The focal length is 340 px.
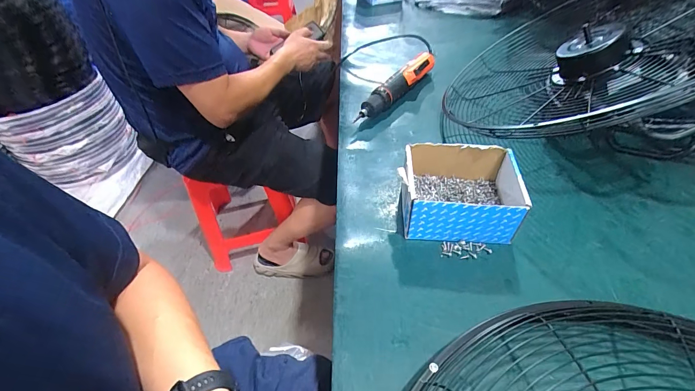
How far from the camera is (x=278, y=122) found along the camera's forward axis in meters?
0.95

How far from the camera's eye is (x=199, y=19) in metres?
0.65

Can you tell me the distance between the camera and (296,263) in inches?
45.19

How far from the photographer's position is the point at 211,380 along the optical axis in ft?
0.93

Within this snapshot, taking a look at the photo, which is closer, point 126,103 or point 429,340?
point 429,340

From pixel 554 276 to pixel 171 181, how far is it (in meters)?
1.56

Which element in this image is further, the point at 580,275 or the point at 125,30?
the point at 125,30

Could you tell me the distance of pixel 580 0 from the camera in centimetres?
61.4

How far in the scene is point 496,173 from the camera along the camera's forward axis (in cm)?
45.3

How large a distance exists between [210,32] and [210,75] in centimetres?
8.3

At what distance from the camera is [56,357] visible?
0.21 meters

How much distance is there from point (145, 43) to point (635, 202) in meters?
0.83

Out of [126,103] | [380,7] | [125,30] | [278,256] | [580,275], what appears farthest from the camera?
[278,256]

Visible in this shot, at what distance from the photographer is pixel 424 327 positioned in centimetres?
34.9

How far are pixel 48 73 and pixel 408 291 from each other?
1.48 m

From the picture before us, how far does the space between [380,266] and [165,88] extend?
591mm

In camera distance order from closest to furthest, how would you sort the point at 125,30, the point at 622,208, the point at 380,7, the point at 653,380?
the point at 653,380, the point at 622,208, the point at 125,30, the point at 380,7

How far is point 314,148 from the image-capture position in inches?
35.94

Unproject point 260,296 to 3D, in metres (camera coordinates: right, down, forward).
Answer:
(-0.301, 0.349, 1.160)

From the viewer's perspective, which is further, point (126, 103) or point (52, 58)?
point (52, 58)

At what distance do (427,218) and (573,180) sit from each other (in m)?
0.25

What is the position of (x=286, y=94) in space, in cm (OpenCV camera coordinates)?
(-18.6, -30.8, 101.8)

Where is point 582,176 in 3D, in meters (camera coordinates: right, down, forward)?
(0.337, -0.027, 0.480)
